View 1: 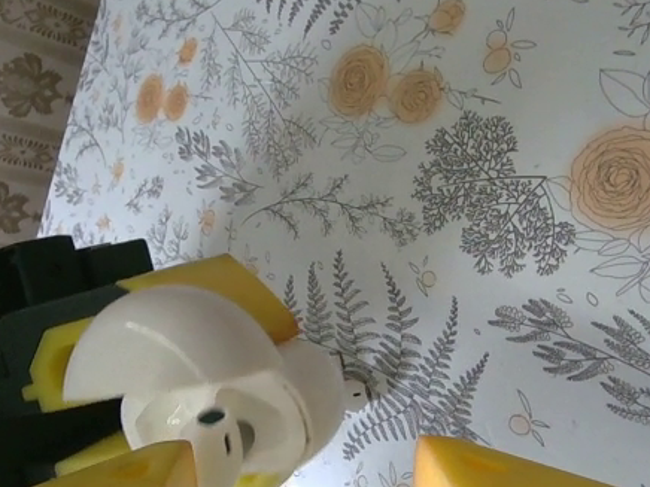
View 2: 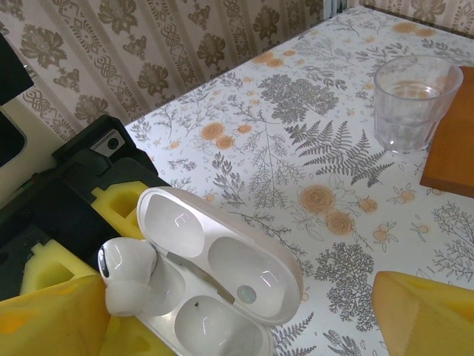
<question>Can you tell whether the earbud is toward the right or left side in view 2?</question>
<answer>left</answer>
